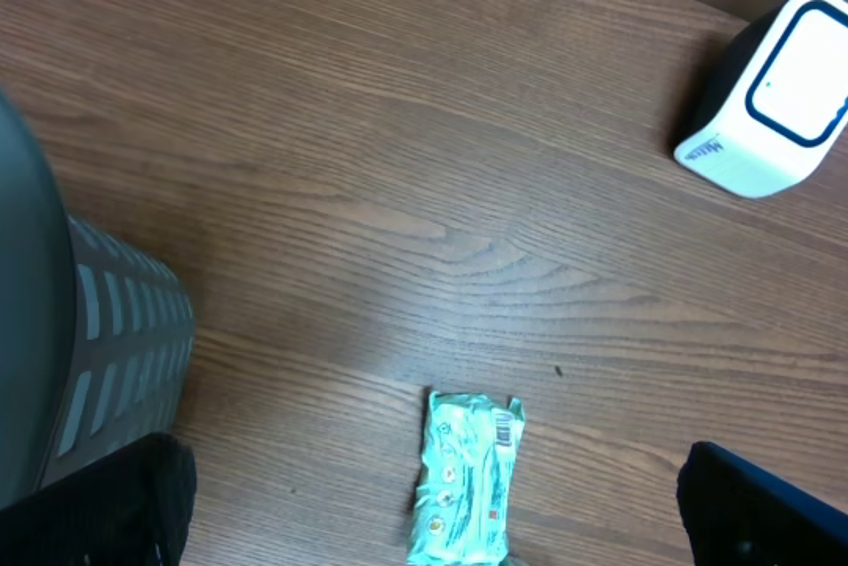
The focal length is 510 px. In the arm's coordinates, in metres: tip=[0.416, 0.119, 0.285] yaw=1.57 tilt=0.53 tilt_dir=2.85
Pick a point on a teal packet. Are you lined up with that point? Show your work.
Teal packet: pixel (471, 426)
Going straight down, the gripper lands at: (364, 347)
Gap right in the image ≈ 0.078 m
Gap up in the image ≈ -0.055 m
Image right, in the arm's axes = (cos(yaw), sin(yaw)) = (cos(1.57), sin(1.57)) = (0.001, 1.000)
Image up, in the arm's axes = (-sin(yaw), cos(yaw)) = (-1.000, 0.001)
Move = gap right · image right + gap up · image up = 0.078 · (0.001, 1.000) + (-0.055) · (-1.000, 0.001) = (0.055, 0.078) m
Target = tip + move = (0.416, 0.119) + (0.055, 0.078) = (0.471, 0.197) m
Distance to move = √(0.055² + 0.078²) = 0.095 m
Lined up (within 0.02 m)? 0.095 ≥ 0.02, so no
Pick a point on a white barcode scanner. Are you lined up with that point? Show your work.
White barcode scanner: pixel (803, 62)
Going straight down, the gripper lands at: (364, 347)
Gap right in the image ≈ 0.301 m
Gap up in the image ≈ 0.207 m
Image right, in the arm's axes = (cos(yaw), sin(yaw)) = (cos(1.57), sin(1.57)) = (0.001, 1.000)
Image up, in the arm's axes = (-sin(yaw), cos(yaw)) = (-1.000, 0.001)
Move = gap right · image right + gap up · image up = 0.301 · (0.001, 1.000) + 0.207 · (-1.000, 0.001) = (-0.207, 0.301) m
Target = tip + move = (0.416, 0.119) + (-0.207, 0.301) = (0.209, 0.420) m
Distance to move = √((-0.207)² + 0.301²) = 0.365 m
Lined up (within 0.02 m)? 0.365 ≥ 0.02, so no
